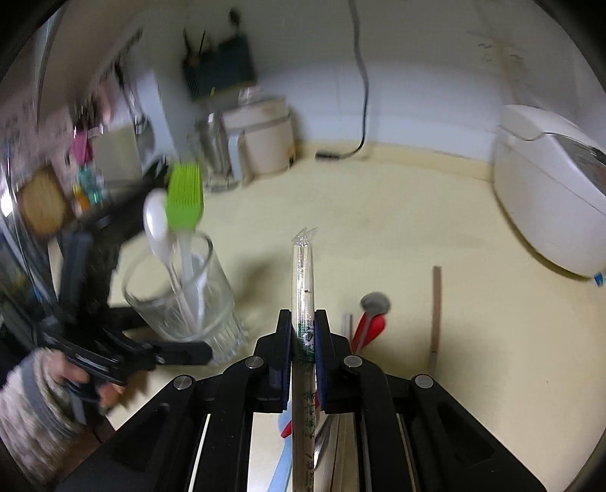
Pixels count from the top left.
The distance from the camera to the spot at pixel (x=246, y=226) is 400 millimeters.
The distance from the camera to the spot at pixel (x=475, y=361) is 160 millimeters.
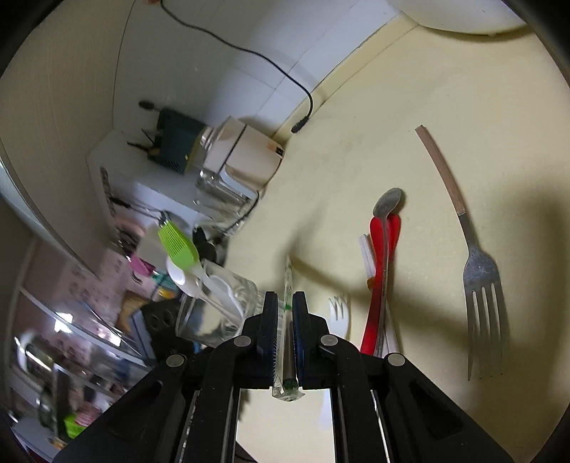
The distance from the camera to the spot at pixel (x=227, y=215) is 627 millimeters.
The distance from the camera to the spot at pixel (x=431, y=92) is 166 millimeters.
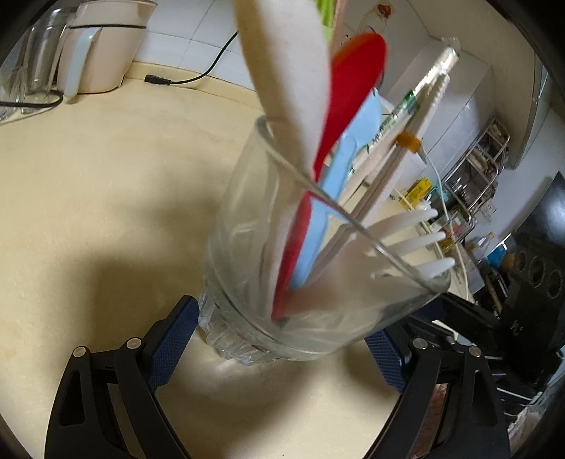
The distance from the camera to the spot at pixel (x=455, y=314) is 123 millimeters.
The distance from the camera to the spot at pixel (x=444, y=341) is 83 millimeters.
